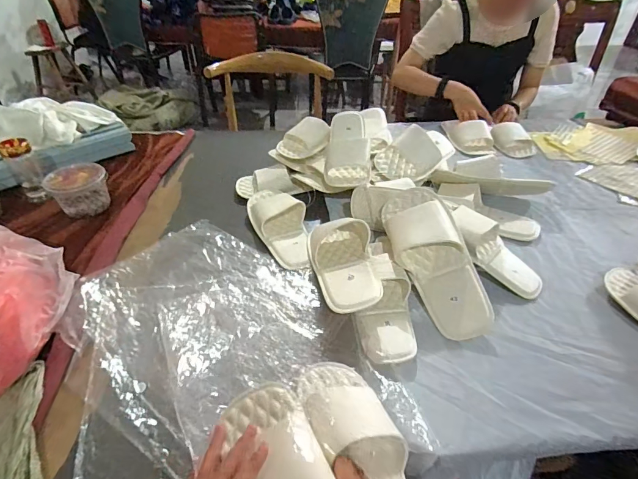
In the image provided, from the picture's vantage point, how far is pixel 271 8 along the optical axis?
94.71 inches

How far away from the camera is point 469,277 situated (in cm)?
56.6

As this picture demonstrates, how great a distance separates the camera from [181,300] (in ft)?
1.858

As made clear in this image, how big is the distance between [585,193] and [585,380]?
19.19 inches

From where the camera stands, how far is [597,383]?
503mm

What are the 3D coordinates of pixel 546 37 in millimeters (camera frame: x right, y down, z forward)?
(671, -598, 1098)

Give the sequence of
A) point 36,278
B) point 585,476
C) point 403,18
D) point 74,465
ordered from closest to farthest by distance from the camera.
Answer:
point 74,465
point 36,278
point 585,476
point 403,18

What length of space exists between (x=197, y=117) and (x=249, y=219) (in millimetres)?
1927

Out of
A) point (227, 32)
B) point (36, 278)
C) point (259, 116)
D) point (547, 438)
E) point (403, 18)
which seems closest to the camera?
point (547, 438)

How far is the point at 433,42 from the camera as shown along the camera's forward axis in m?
1.119

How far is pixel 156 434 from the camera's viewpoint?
1.445 ft

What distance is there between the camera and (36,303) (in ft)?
1.657

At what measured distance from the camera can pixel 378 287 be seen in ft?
1.772

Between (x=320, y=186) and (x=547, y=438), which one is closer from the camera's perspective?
(x=547, y=438)

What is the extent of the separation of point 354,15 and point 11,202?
1.765m

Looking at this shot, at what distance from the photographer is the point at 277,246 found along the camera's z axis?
0.693 m

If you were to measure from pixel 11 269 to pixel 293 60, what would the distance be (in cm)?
117.9

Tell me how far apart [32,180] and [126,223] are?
25.7 centimetres

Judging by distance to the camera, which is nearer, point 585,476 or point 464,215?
point 464,215

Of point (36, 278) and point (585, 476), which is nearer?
point (36, 278)

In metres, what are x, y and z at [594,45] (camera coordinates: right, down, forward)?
(1.028, -0.722, 1.386)

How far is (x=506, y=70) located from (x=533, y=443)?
1.082m

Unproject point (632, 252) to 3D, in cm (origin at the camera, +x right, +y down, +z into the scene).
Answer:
(55.3, 2.4, 65.7)
